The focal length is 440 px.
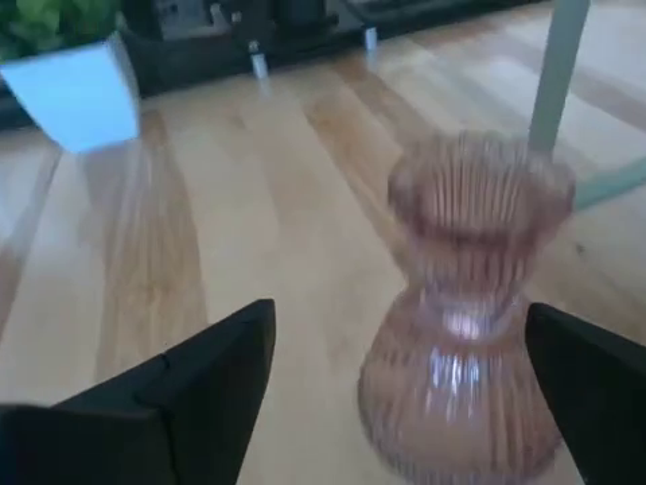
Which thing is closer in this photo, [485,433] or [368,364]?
[485,433]

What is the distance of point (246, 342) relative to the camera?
8.8cm

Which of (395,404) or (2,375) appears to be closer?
(395,404)

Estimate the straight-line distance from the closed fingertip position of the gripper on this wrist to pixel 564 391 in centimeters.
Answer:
3.8

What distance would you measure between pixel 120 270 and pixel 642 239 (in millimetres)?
247

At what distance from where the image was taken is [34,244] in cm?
25.7

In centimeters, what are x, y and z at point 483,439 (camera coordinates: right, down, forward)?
(4.8, 5.9, 12.7)

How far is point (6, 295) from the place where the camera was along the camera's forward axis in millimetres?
228

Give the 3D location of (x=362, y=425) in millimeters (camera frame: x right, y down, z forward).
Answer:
(14, 61, 146)

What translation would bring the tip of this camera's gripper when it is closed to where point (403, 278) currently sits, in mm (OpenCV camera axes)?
(15, -4, 83)

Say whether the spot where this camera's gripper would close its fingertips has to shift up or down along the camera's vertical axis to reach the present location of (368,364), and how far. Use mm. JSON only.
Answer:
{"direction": "down", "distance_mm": 25}

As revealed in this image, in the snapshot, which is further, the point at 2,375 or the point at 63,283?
the point at 63,283

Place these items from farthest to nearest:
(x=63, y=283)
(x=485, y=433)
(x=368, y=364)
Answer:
1. (x=63, y=283)
2. (x=368, y=364)
3. (x=485, y=433)

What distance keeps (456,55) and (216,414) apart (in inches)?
14.28

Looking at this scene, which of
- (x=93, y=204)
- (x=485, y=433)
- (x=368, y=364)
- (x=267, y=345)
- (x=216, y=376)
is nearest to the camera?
(x=216, y=376)

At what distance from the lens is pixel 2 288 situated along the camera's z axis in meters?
0.233

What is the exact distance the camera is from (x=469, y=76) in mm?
327

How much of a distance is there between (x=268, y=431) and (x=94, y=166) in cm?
24.4

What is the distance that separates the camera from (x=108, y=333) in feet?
0.648

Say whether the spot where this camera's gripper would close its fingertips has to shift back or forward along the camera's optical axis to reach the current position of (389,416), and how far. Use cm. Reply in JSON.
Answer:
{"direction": "forward", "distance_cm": 3.3}

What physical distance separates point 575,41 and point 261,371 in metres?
0.154

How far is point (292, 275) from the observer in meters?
0.204

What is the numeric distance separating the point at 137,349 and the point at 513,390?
0.147 metres

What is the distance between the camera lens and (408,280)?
0.186m

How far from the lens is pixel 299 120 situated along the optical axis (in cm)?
31.8

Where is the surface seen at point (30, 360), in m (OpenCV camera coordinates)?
(-0.122, 0.050, 0.194)

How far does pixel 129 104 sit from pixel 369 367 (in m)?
0.264
